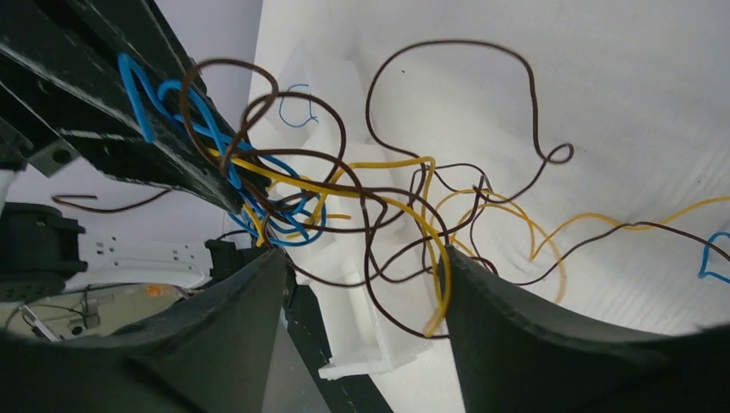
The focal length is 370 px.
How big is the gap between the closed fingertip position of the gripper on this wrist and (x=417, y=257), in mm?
260

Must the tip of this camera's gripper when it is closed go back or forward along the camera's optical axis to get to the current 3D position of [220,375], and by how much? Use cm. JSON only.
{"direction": "back", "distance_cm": 6.8}

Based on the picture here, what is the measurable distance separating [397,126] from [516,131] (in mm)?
148

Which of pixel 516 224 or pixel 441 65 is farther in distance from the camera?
pixel 441 65

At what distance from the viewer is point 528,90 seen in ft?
0.947

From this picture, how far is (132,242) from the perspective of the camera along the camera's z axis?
53.6 cm

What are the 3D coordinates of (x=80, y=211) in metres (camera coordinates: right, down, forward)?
(-0.604, 0.013, 0.788)

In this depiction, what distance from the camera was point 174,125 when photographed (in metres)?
0.115

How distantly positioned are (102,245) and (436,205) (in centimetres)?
43.9

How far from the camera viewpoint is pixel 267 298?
0.118 meters

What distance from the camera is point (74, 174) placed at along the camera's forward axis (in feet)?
2.409

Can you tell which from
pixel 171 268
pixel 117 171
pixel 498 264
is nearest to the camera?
pixel 117 171

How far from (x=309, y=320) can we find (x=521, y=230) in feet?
1.347

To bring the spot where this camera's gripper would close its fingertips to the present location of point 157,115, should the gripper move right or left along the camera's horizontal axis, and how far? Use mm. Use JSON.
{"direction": "left", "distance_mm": 62}

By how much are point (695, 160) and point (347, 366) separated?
0.322 metres

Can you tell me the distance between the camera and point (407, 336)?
345mm

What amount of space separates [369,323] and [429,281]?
4.77 inches

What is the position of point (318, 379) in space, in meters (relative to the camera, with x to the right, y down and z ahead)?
(-0.072, 0.282, 0.592)

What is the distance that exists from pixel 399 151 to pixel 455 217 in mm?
105

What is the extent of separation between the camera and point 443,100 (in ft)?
1.179

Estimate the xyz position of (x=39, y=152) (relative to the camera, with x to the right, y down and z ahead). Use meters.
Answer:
(-0.132, -0.021, 0.150)

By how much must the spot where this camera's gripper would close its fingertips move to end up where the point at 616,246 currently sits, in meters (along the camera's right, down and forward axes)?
(0.172, 0.010, 0.096)

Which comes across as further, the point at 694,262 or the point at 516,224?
the point at 516,224

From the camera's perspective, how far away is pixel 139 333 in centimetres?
6.7

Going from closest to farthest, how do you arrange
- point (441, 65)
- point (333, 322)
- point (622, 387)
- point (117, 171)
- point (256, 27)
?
1. point (622, 387)
2. point (117, 171)
3. point (441, 65)
4. point (333, 322)
5. point (256, 27)

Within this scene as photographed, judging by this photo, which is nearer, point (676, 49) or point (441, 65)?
point (676, 49)

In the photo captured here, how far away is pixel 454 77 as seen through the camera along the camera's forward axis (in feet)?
1.141
